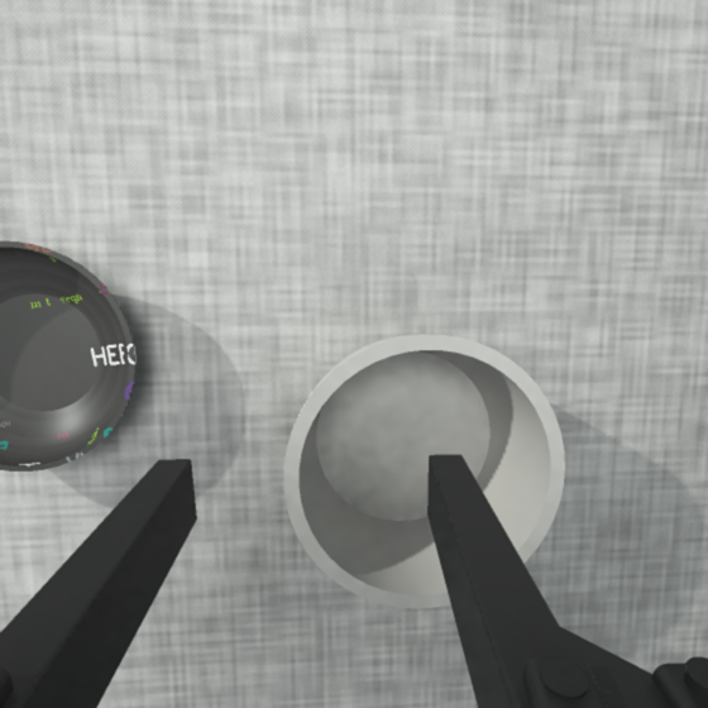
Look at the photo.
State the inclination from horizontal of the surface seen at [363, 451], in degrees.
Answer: 0
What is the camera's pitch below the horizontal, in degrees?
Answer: 81
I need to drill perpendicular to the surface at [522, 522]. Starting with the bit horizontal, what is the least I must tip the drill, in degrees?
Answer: 5
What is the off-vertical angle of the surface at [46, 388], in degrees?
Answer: 90
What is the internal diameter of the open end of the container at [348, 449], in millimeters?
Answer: 83
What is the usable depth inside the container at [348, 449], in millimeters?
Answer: 44
